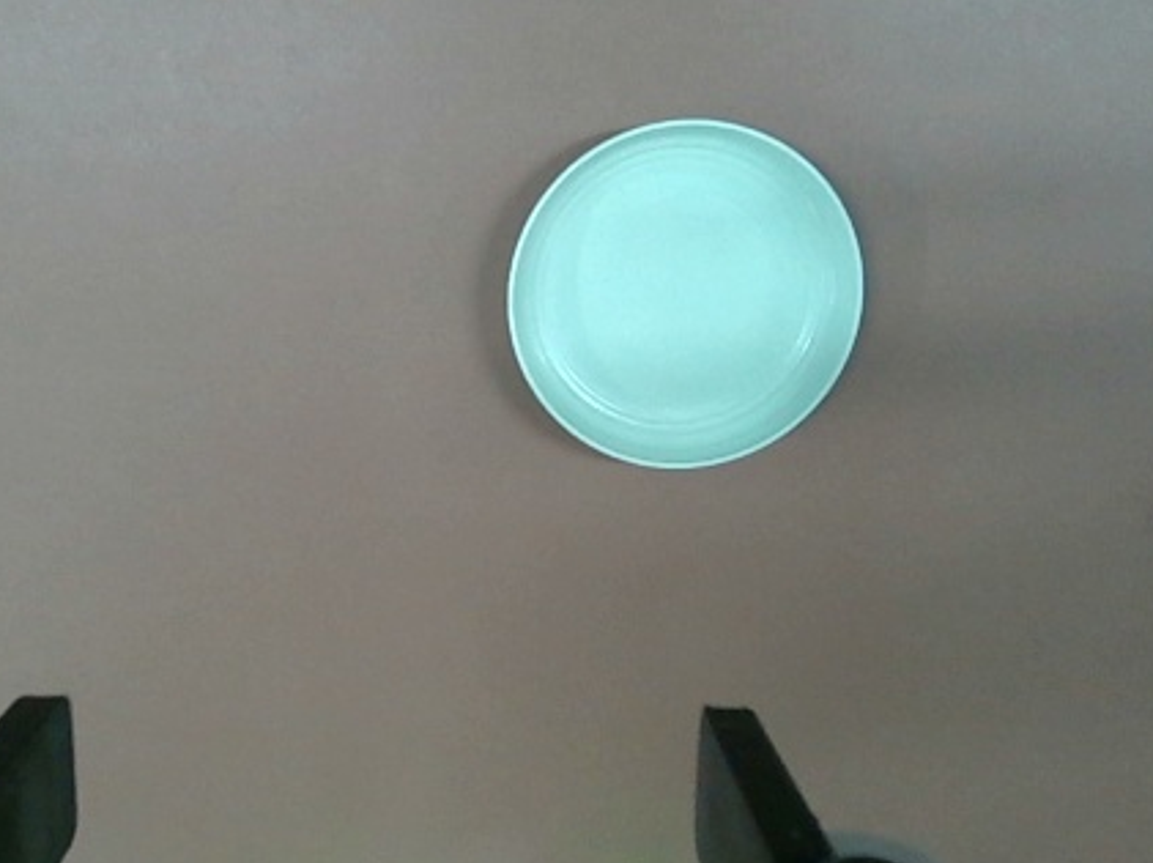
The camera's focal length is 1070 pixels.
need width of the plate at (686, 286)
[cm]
approx. 19.8 cm
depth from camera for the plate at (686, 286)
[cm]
approx. 61.7 cm
